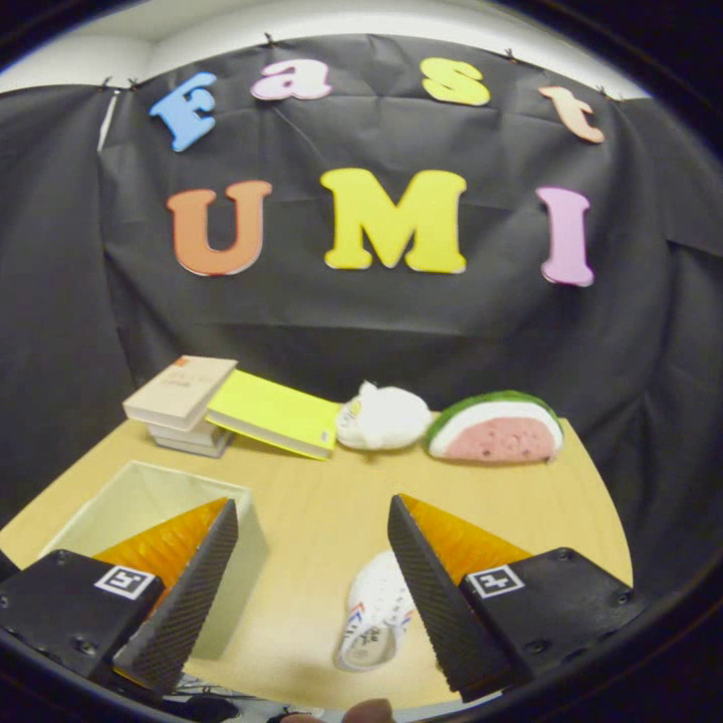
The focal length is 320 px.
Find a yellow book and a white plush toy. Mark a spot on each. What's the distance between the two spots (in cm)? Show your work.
Yellow book: at (263, 410), depth ≈ 63.4 cm
White plush toy: at (384, 418), depth ≈ 61.2 cm
Offset in the image plane ≈ 23.6 cm
Depth offset = 63.4 - 61.2 = 2.2 cm
Distance = √(offset in the image plane² + depth offset²) = √(23.6² + 2.2²) = 23.7 cm
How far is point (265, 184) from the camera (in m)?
0.711
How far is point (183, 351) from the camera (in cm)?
99.0
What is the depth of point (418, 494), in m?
0.512
